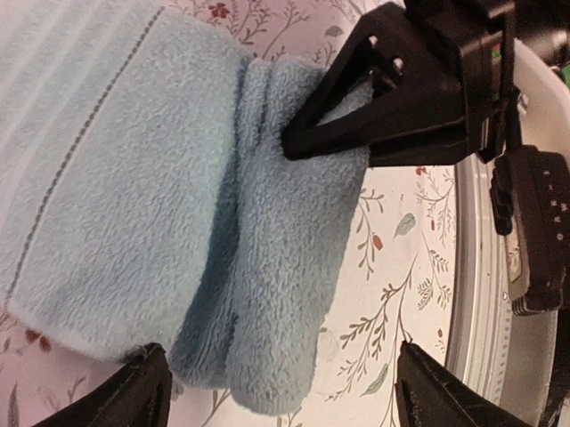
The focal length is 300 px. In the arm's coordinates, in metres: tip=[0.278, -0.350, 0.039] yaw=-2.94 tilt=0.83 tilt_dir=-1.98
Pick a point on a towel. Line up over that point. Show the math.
Towel: pixel (161, 222)
Where the gripper would land: (281, 361)
Offset right in the image ≈ -0.036 m
Offset up in the image ≈ 0.049 m
Image right, in the arm's axes = (cos(yaw), sin(yaw)) = (cos(-2.94), sin(-2.94)) = (-0.980, -0.200)
Image up, in the arm's axes = (-sin(yaw), cos(yaw)) = (0.200, -0.980)
Move = offset right · image right + offset up · image up = -0.036 · (-0.980, -0.200) + 0.049 · (0.200, -0.980) = (0.045, -0.041) m
Goal = tip + move = (0.278, -0.350) + (0.045, -0.041) = (0.323, -0.391) m
Distance to move = √(0.045² + (-0.041)²) = 0.061 m
Already lined up (within 0.02 m)? 0.061 ≥ 0.02, so no
